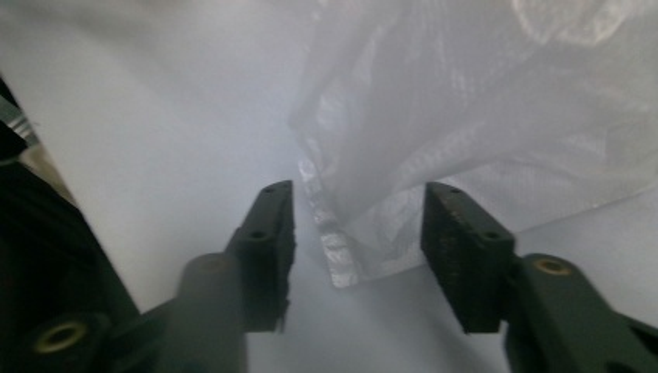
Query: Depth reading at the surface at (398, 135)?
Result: 11.8 cm
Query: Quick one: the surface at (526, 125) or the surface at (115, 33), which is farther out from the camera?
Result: The surface at (115, 33)
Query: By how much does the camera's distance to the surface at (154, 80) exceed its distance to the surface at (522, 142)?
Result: 3.9 cm
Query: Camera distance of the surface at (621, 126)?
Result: 12.3 cm
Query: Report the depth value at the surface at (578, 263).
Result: 10.7 cm
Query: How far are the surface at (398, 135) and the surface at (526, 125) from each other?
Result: 5.4 cm
